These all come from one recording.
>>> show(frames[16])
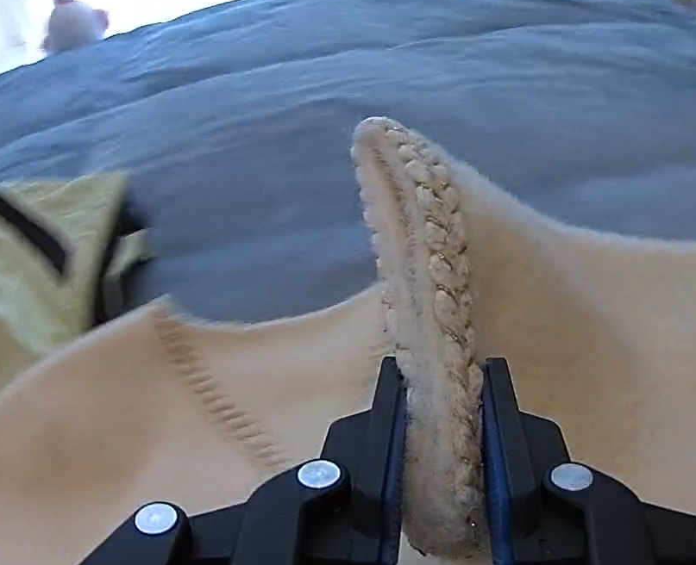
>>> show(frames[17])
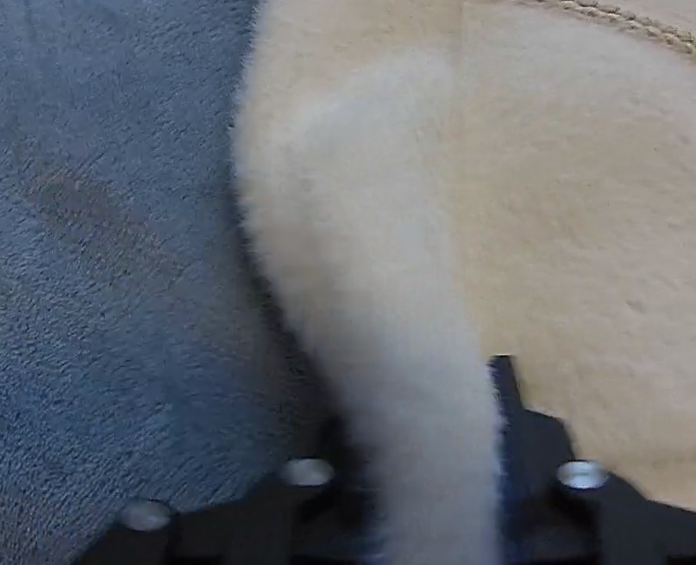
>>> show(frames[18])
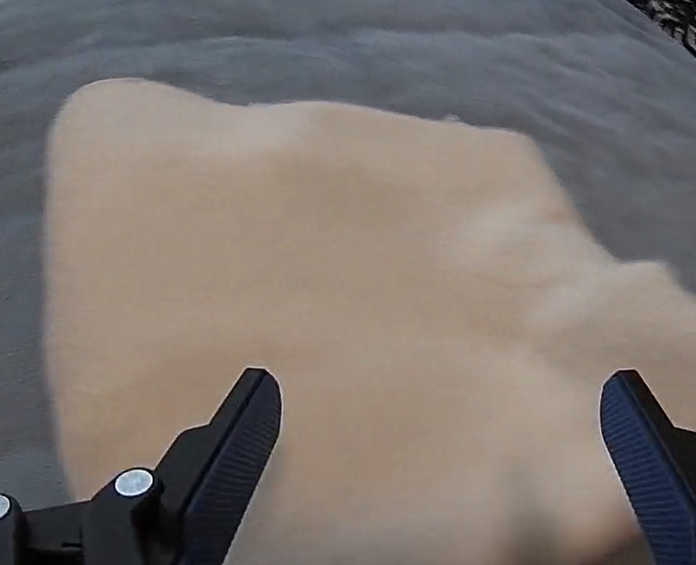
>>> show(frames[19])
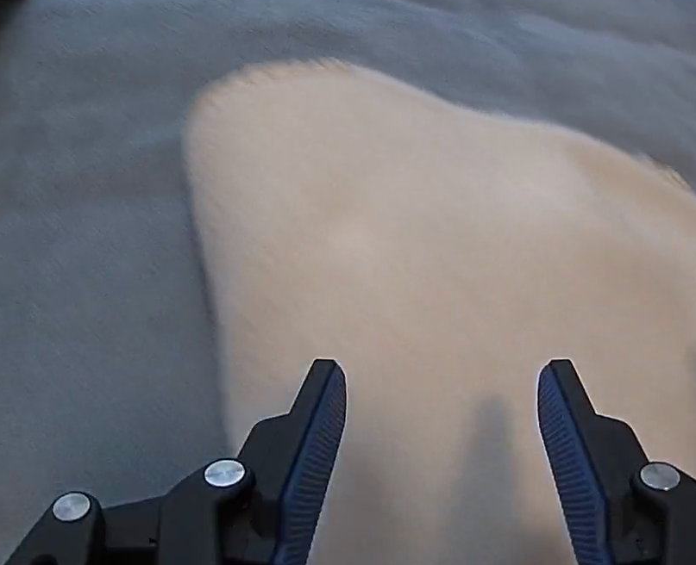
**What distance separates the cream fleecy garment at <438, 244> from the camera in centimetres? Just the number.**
17.7

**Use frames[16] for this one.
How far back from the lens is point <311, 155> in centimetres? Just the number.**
51.8

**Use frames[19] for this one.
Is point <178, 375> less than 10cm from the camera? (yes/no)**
no

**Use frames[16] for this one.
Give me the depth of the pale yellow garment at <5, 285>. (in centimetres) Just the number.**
41.1

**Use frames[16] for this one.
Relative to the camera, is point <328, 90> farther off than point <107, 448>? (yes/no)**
yes

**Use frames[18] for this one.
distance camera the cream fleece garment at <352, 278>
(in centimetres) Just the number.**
22.3

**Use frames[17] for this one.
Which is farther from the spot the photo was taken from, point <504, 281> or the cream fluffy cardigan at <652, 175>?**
cream fluffy cardigan at <652, 175>

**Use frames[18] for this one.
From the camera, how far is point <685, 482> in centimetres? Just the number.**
6.9

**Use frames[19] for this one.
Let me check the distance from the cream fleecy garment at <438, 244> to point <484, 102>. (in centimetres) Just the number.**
18.0

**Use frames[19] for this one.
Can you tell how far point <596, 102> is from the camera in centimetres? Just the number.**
34.5

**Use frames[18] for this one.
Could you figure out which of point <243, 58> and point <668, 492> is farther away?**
point <243, 58>

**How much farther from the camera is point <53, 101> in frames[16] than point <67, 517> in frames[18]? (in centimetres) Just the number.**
67.4

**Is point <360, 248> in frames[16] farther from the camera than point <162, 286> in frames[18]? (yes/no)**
yes

